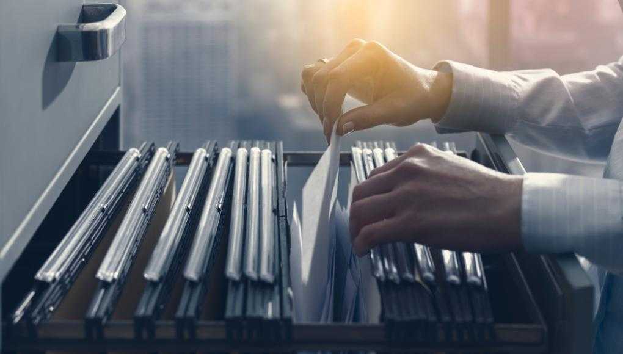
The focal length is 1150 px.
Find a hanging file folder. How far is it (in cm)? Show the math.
Position in the image: (127, 240)
Endpoints: (88, 334), (170, 143)
Size in pixels = sqrt((170 - 88)**2 + (334 - 143)**2) = 208 px
Physical size ~ 22.8 cm
Depth = focal length * physical size / size in pixels = 1150 * 22.8 / 208 = 126.1 cm
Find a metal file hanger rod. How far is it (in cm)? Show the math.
Position in the image: (267, 218)
Endpoints: (267, 149), (269, 283)
Size in pixels = sqrt((269 - 267)**2 + (283 - 149)**2) = 134 px
Physical size ~ 15.5 cm
Depth = focal length * physical size / size in pixels = 1150 * 15.5 / 134 = 133.0 cm
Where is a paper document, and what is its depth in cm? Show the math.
Position in the image: (319, 232)
Endpoints: (311, 320), (334, 126)
Size in pixels = sqrt((334 - 311)**2 + (320 - 126)**2) = 195 px
Physical size ~ 21.9 cm
Depth = focal length * physical size / size in pixels = 1150 * 21.9 / 195 = 129.2 cm
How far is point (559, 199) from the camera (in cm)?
128.7
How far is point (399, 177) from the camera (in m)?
1.314
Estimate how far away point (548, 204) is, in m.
1.272
